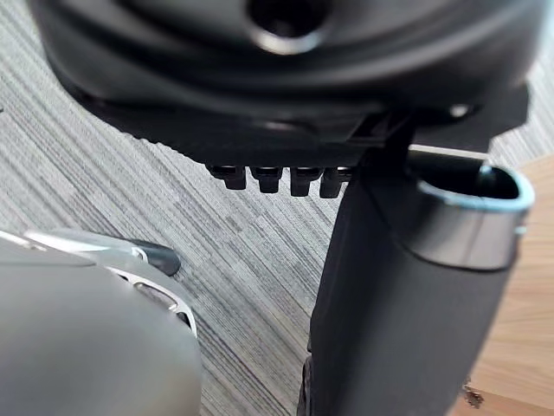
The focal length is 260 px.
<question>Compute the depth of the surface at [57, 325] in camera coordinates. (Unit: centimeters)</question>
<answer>Its depth is about 12.4cm.</answer>
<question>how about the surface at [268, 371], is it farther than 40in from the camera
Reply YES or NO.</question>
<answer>NO</answer>
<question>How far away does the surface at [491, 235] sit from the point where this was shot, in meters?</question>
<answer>About 0.039m from the camera.</answer>
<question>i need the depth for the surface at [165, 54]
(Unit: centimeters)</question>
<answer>Roughly 3.8cm.</answer>
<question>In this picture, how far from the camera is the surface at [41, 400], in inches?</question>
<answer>It's roughly 3.6in from the lens.</answer>
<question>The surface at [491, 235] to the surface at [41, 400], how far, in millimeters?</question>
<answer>That's roughly 147mm.</answer>
